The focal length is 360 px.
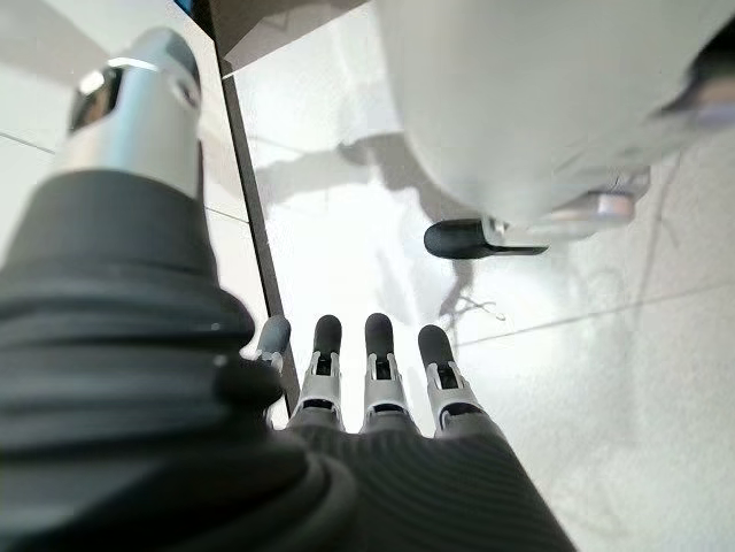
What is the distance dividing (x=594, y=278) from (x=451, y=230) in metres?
0.195

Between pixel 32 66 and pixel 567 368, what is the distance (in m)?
0.679

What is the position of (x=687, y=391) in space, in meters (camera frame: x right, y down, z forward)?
(0.423, 0.163, 0.447)

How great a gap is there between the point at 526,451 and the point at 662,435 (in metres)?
0.156

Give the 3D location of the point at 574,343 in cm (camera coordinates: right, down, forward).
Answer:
(31.1, 11.4, 48.7)

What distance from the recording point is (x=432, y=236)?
551 mm

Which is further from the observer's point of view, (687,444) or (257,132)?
(257,132)

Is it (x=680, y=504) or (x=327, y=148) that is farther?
(x=327, y=148)

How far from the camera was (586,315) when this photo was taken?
49.0cm

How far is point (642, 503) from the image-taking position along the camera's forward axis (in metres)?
0.435

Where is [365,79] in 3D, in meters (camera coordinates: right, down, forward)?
(0.042, -0.315, 0.638)

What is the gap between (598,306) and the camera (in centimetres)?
48.8

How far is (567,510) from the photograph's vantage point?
45.2 centimetres

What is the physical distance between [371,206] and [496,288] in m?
0.229

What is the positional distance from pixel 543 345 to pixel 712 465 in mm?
212

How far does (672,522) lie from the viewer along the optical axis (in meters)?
0.422

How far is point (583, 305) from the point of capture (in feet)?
1.616

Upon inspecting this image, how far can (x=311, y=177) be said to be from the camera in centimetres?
62.7

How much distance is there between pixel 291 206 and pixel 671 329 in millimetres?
561

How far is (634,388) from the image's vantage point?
0.462 metres
